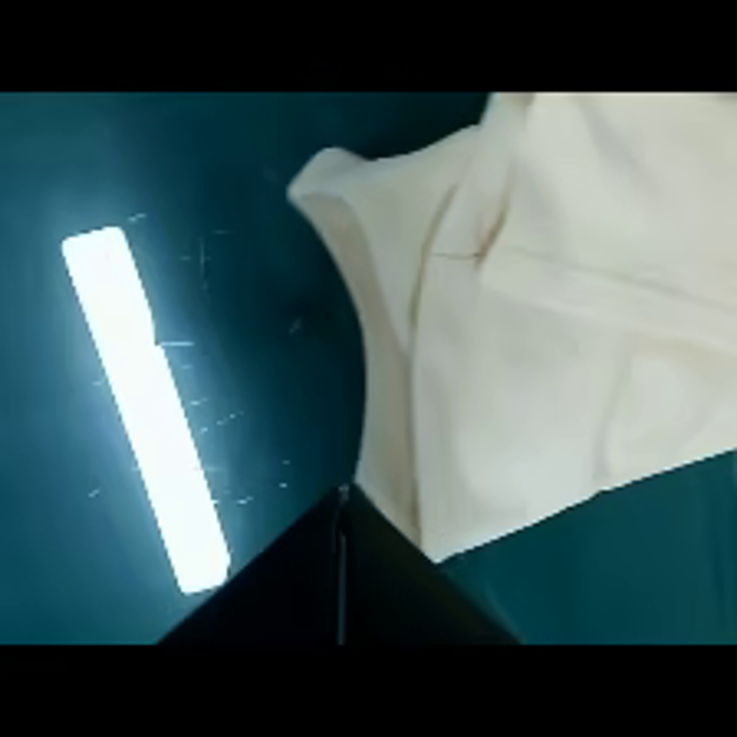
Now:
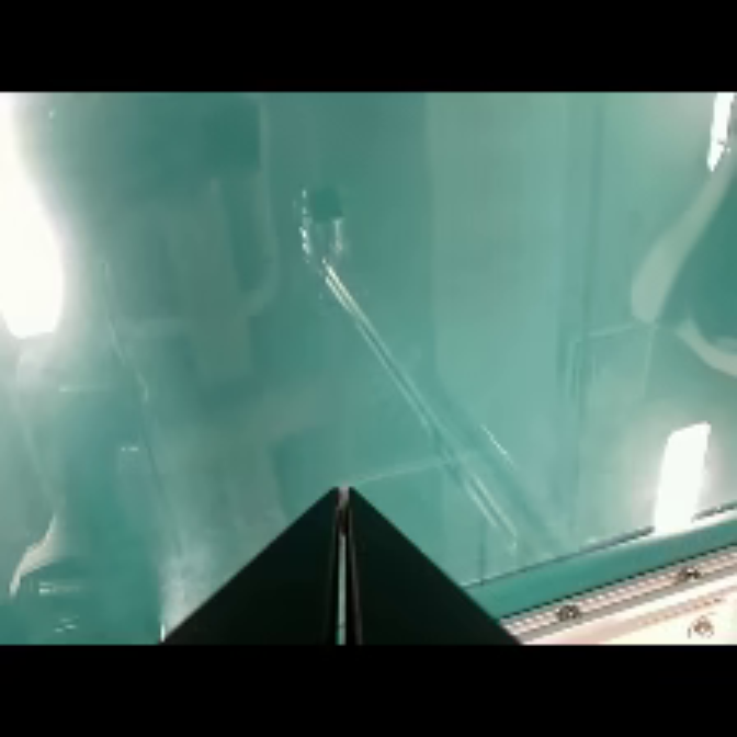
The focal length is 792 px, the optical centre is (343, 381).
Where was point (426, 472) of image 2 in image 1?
out of view
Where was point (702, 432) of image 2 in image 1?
out of view
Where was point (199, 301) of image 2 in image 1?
out of view
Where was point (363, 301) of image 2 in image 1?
out of view
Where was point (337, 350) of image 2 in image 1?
out of view
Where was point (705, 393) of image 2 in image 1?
out of view
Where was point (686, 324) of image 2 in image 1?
out of view
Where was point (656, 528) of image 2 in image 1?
out of view
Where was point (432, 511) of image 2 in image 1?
out of view
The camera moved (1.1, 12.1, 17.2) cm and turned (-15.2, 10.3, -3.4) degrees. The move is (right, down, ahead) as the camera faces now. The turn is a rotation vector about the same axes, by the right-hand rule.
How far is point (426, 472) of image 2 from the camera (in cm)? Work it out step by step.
Same point in image 1: out of view, so can't triangulate
Depth by eye ≈ 35.1 cm
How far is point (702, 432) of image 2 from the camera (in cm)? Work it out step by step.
Same point in image 1: out of view, so can't triangulate
Depth by eye ≈ 38.3 cm
